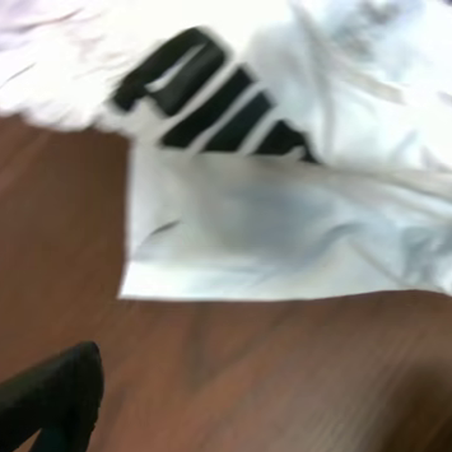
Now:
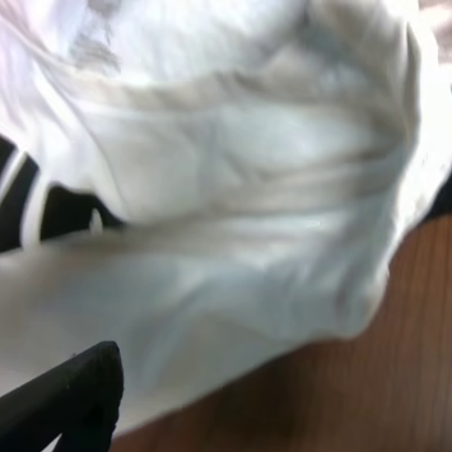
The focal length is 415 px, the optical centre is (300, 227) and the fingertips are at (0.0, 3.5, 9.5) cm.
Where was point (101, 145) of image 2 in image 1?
[329, 106]
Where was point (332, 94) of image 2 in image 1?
out of view
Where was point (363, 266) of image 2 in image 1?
out of view
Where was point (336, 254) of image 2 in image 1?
out of view
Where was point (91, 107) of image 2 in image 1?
[334, 79]
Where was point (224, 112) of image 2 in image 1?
[434, 119]
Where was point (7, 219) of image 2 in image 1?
[236, 130]
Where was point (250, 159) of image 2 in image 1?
[437, 155]
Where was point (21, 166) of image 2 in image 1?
[254, 96]
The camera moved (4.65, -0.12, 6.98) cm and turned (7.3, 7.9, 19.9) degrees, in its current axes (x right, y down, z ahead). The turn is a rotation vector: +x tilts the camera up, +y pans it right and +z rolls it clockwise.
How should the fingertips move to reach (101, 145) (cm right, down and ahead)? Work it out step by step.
Match in image 1: (329, 106)
Lens distortion: small
Corrected for the turn = (329, 106) rotated by (-7.3, -7.9, -19.9) degrees = (240, 167)
Parallax in x = 240 - 101 = 139 px
Pixels from centre = 240 - 300 = -60 px
Depth = (focal length · move right - pixels from centre · move ahead) / parallax = (415 · 4.65 - (-60) · 6.98) / 139 = (1929.75 - (-418.8)) / 139 = 2348.55 / 139 = 16.9 cm
Right of the camera = (x - centre x) · depth / focal length = (101 - 300) · 16.9 / 415 = -8.1 cm
Down from the camera = (y - centre y) · depth / focal length = (145 - 227) · 16.9 / 415 = -3.3 cm
Offset = (right, down, depth) - fingertips = (-8.1, -3.3, 16.9) - (0.0, 3.5, 9.5) = (-8.1, -6.8, 7.4) cm
Between the fingers? no
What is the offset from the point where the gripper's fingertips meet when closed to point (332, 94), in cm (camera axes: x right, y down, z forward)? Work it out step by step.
Match in image 1: out of view, so can't triangulate
Depth by eye ≈ 13.5 cm
Right of the camera = (x - centre x) · depth / focal length = (332 - 300) · 13.5 / 415 = 1.0 cm
Down from the camera = (y - centre y) · depth / focal length = (94 - 227) · 13.5 / 415 = -4.3 cm
Offset = (right, down, depth) - fingertips = (1.0, -4.3, 13.5) - (0.0, 3.5, 9.5) = (1.0, -7.8, 4.0) cm
Between the fingers? no
